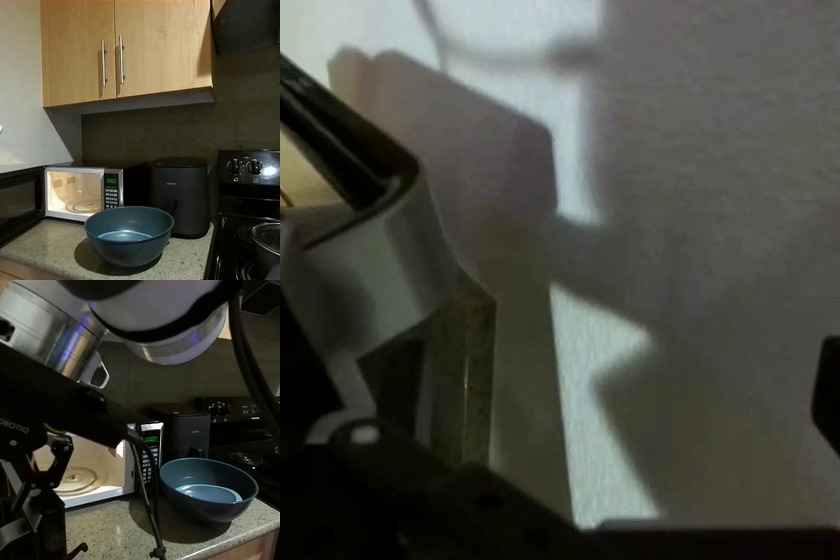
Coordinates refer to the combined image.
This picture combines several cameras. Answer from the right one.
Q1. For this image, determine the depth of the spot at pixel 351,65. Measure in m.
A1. 0.532 metres.

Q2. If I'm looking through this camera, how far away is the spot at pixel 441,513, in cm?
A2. 8.7 centimetres.

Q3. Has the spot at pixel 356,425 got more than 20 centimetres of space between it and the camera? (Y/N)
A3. N.

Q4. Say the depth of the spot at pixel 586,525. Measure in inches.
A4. 13.9 inches.

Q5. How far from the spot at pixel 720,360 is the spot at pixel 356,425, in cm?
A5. 16.4 centimetres.

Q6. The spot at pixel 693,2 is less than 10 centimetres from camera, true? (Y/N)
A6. N.

